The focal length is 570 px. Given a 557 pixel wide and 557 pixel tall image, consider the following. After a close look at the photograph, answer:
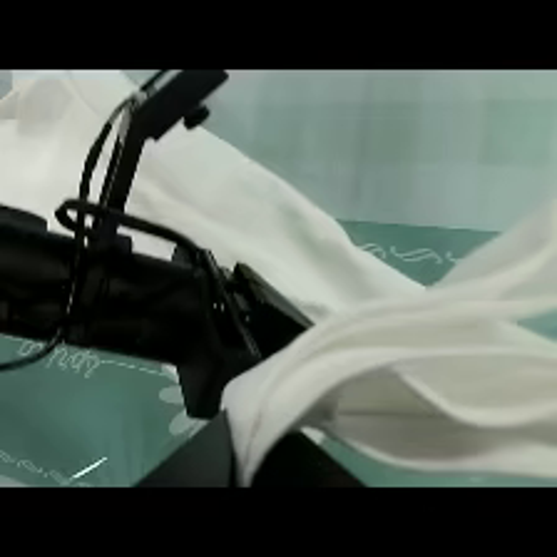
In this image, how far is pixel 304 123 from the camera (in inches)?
15.70

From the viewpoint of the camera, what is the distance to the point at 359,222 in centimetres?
38.2

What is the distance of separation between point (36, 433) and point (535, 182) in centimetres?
44.9

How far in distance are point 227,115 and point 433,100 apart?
14.8 centimetres

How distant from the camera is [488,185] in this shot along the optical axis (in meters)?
0.345

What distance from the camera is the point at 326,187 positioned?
39.1 centimetres

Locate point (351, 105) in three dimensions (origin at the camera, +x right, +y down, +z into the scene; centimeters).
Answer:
(7.4, -13.7, 38.3)

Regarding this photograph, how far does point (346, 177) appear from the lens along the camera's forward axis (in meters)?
0.386

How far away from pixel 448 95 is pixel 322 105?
8.3 cm

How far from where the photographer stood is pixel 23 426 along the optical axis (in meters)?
0.530

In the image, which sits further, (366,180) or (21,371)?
(21,371)

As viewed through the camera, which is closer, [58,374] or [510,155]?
[510,155]

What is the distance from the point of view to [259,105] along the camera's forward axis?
1.358 feet

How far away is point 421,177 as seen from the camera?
364 millimetres

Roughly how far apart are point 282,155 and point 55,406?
298mm

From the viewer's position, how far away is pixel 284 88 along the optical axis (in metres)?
0.405

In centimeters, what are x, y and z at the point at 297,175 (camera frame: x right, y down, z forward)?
(3.9, -9.5, 40.1)

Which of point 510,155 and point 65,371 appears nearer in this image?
point 510,155

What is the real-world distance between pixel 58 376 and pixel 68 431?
0.049 metres

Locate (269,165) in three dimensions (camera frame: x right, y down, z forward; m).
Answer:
(0.020, -0.104, 0.411)

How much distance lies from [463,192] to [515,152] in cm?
3.5
